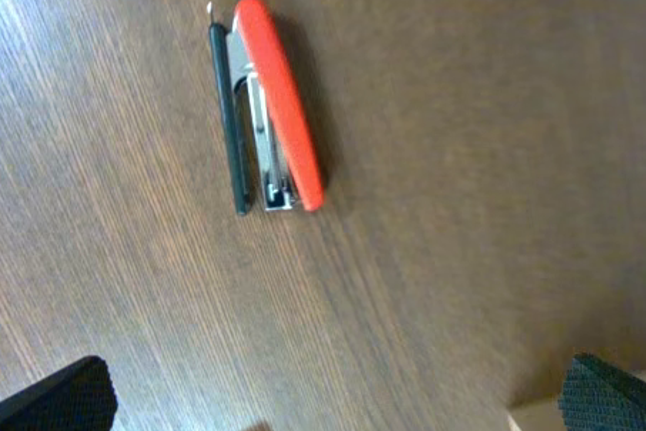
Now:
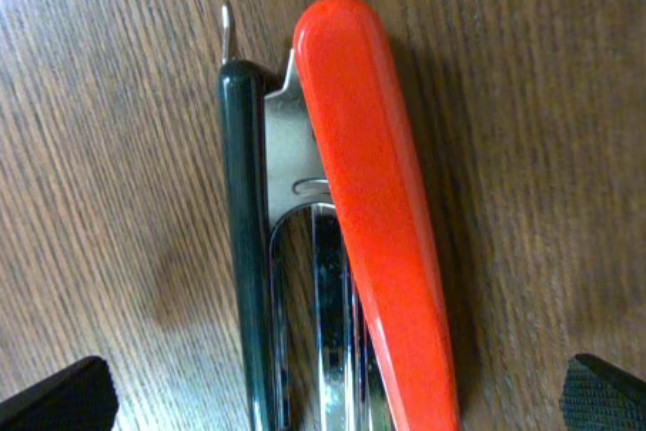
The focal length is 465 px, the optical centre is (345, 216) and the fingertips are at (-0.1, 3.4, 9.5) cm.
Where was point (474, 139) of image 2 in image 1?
[314, 53]
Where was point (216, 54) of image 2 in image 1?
[204, 25]
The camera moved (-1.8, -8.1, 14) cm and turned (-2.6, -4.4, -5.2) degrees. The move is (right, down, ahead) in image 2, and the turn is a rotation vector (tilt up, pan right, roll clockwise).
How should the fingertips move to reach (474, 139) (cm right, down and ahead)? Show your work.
Match in image 1: (314, 53)
Lens distortion: small
Corrected for the turn = (314, 53) rotated by (2.6, 4.4, 5.2) degrees = (366, 29)
Parallax in y = 29 - 139 = -110 px
Pixels from centre = 29 - 216 = -187 px
Depth = (focal length * move down - pixels from centre * move ahead) / parallax = (465 * (-8.1) - (-187) * 14) / (-110) = (-3766.5 - (-2618)) / (-110) = -1148.5 / (-110) = 10.4 cm
Right of the camera = (x - centre x) * depth / focal length = (474 - 345) * 10.4 / 465 = 2.9 cm
Down from the camera = (y - centre y) * depth / focal length = (139 - 216) * 10.4 / 465 = -1.7 cm
From the fingertips = (right, down, depth) - fingertips = (2.9, -1.7, 10.4) - (-0.1, 3.4, 9.5) = (3.0, -5.1, 0.9) cm
If I closed now, would that point be between the fingertips? no
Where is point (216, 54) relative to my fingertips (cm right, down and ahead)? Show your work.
Match in image 1: (204, 25)
Lens distortion: small
Corrected for the turn = (204, 25) rotated by (2.6, 4.4, 5.2) degrees = (258, -7)
Parallax in y = -7 - 54 = -61 px
Pixels from centre = -7 - 216 = -223 px
Depth = (focal length * move down - pixels from centre * move ahead) / parallax = (465 * (-8.1) - (-223) * 14) / (-61) = (-3766.5 - (-3122)) / (-61) = -644.5 / (-61) = 10.6 cm
Right of the camera = (x - centre x) * depth / focal length = (216 - 345) * 10.6 / 465 = -2.9 cm
Down from the camera = (y - centre y) * depth / focal length = (54 - 216) * 10.6 / 465 = -3.7 cm
From the fingertips = (right, down, depth) - fingertips = (-2.9, -3.7, 10.6) - (-0.1, 3.4, 9.5) = (-2.8, -7.1, 1.1) cm
If I closed now, would that point be between the fingertips? no
